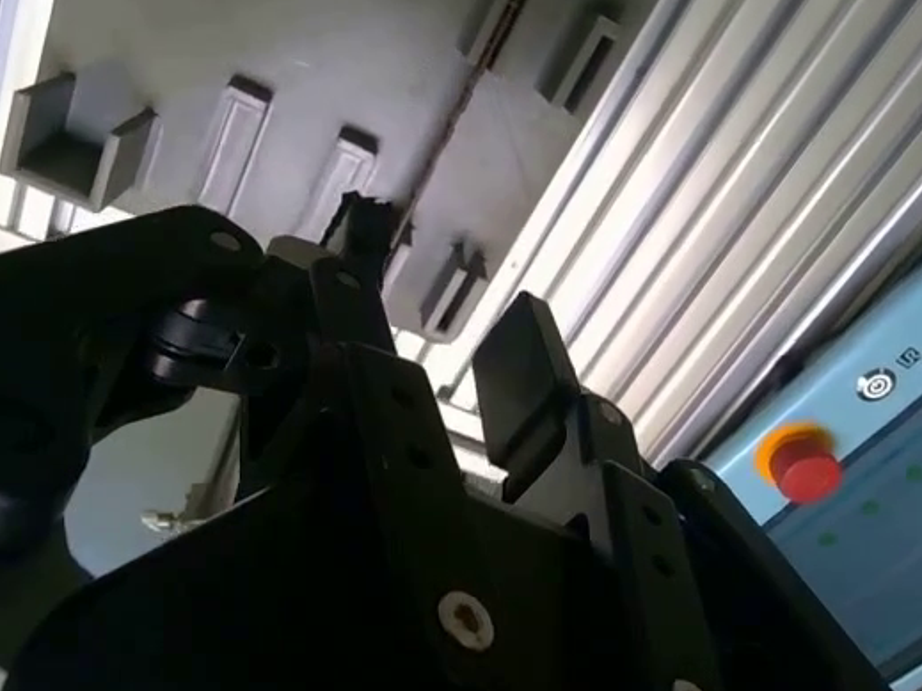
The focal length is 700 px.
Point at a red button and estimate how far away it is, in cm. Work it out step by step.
Location: (803, 468)
Edges: (785, 441), (823, 497)
Size in pixels = sqrt((823 - 785)^2 + (497 - 441)^2) = 68 px
Actual size ≈ 3.0 cm
Distance = focal length * actual size / size in pixels = 700 * 3.0 / 68 = 30.9 cm
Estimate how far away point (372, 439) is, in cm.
7.8
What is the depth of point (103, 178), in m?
0.260
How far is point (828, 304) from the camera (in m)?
0.337
